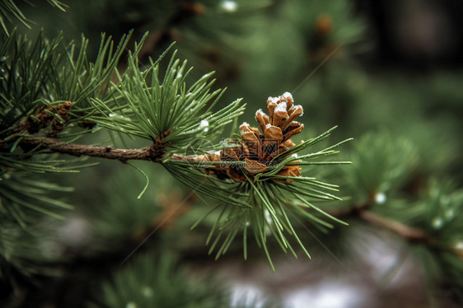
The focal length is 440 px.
* **3D distance between the pine branch at pixel [99, 150] and the young pine cone at pixel [264, 142] (centimeters):** 7.2
* **the pine branch at pixel [99, 150] distance from lens (centimeters):** 19.3
* **depth to point [175, 95] (centimeters):** 17.9
